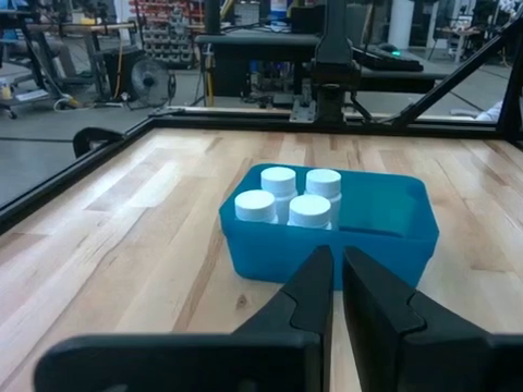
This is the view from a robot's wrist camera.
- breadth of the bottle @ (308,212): 3.5cm
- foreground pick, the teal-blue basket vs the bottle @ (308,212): The bottle
